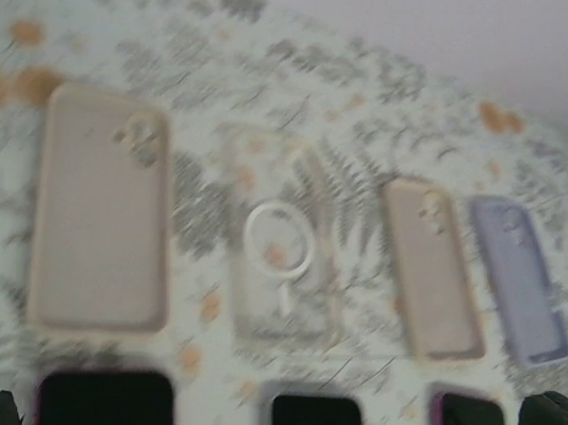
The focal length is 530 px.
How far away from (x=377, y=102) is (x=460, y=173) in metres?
0.108

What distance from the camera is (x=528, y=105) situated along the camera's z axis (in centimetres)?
62.7

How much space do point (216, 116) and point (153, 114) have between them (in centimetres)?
4.8

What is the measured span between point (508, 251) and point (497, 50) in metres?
0.197

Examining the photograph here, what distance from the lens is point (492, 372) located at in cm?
43.9

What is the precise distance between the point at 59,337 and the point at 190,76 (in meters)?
0.202

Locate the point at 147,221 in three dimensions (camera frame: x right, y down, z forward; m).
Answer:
(-0.083, 0.005, 0.319)

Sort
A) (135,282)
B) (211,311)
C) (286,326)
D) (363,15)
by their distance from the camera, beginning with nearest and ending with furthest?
1. (135,282)
2. (211,311)
3. (286,326)
4. (363,15)

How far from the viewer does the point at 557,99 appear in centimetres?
61.8

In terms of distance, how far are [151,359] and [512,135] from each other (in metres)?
0.468

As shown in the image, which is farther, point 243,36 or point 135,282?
point 243,36

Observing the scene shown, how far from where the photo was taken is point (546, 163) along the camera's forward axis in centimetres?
60.9

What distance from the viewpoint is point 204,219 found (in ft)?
1.123

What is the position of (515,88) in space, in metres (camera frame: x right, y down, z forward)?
(0.253, -0.135, 0.596)

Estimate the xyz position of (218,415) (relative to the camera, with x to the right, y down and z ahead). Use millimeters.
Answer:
(-38, 118, 301)

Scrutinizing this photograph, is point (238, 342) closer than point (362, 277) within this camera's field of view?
Yes

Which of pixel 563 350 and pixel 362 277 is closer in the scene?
pixel 362 277

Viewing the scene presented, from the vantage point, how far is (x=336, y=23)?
1.587 feet

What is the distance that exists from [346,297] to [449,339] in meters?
0.105

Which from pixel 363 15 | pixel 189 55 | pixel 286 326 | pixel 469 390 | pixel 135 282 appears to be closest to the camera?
pixel 135 282

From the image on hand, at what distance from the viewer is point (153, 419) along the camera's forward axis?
0.273 m

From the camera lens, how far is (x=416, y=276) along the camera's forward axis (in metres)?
0.431

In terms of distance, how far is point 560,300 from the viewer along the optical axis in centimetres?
52.8
